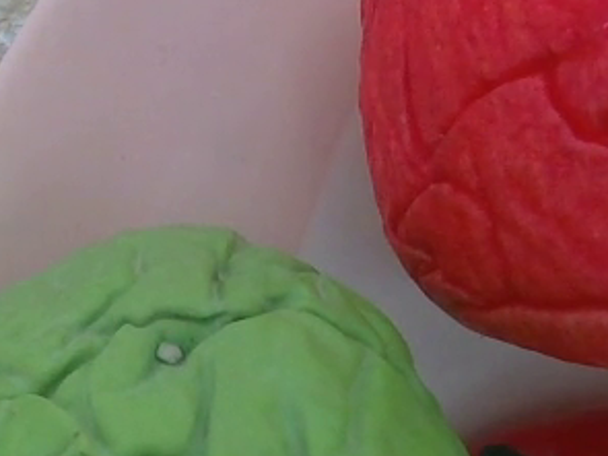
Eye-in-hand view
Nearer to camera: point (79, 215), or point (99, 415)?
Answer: Point (99, 415)
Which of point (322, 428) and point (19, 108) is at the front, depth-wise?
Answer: Point (322, 428)
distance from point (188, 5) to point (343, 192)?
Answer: 35 mm
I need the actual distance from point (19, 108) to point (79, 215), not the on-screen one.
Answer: 17 mm
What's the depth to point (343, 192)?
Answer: 120 mm
